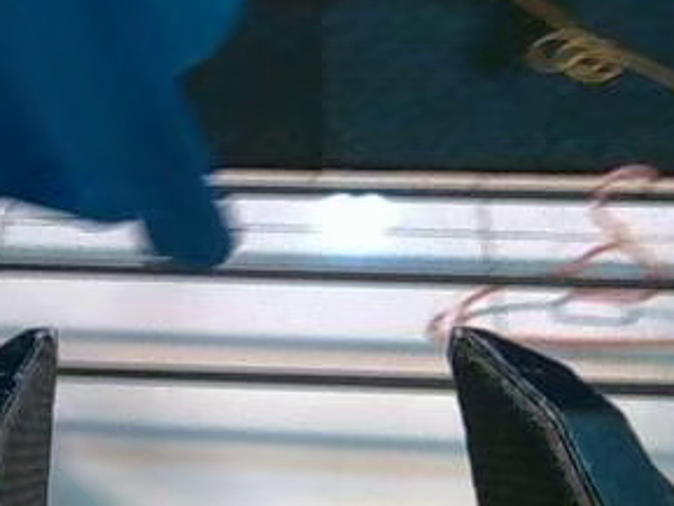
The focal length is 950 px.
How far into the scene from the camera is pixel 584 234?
102.9 centimetres

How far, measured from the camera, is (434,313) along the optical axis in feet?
3.143

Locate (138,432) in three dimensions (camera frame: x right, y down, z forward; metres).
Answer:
(-0.184, 0.166, 0.861)

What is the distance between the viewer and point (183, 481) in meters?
0.838

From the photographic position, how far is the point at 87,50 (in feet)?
1.250

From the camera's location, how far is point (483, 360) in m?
0.105

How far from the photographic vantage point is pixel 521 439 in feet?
0.317

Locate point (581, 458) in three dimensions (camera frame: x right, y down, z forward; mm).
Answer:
(21, 18, 88)

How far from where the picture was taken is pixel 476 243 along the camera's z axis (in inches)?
39.98

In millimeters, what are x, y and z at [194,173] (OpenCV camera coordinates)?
(-68, -38, 441)

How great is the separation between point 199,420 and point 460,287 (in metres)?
0.294

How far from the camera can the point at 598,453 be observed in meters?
0.089

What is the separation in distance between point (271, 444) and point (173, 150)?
19.49 inches

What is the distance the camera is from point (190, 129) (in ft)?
1.391
